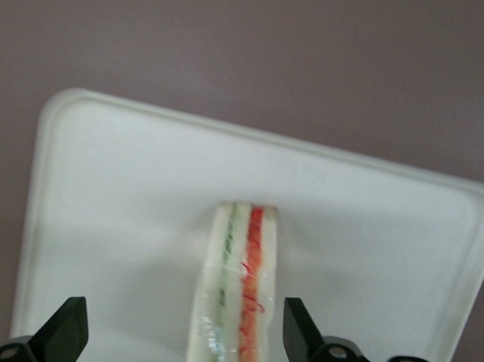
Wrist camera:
How far ahead of the fingertips is the sandwich located at (237, 302), measured along the gripper's pointing direction? Answer: I'd say 0.059 m.
Estimate how far the sandwich located at (237, 302) sits to the left or right of the gripper tips. Answer: 0.029 m right, approximately.
